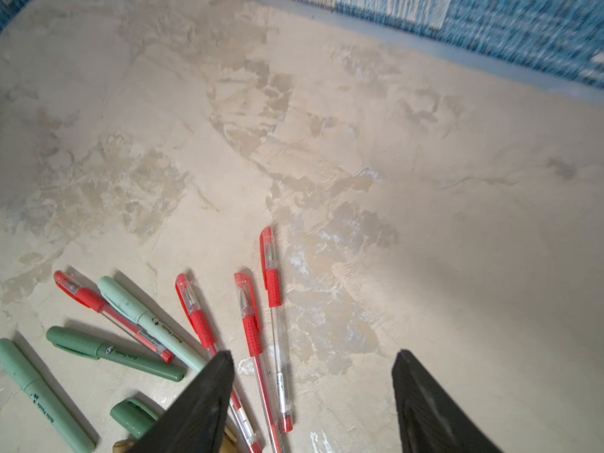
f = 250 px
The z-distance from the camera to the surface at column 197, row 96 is 30.0 cm.
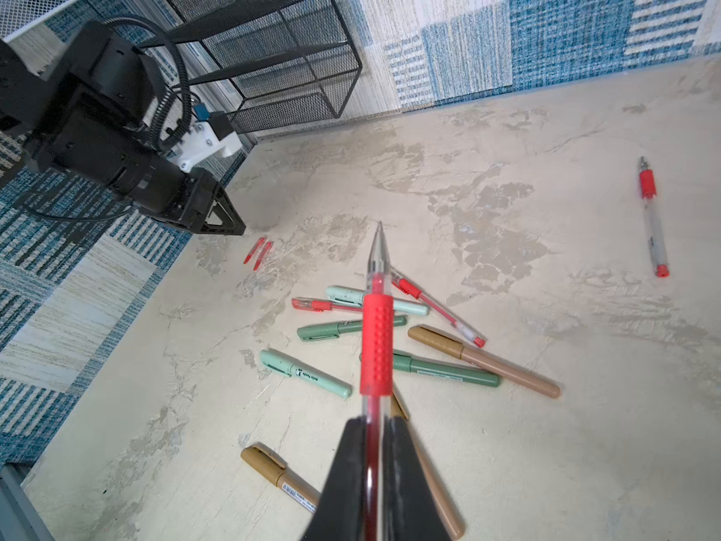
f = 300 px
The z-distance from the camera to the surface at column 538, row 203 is 33.8 cm.
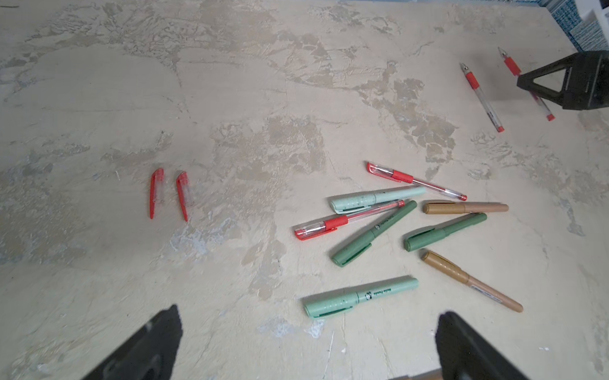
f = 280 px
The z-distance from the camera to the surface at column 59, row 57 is 33.1 cm.
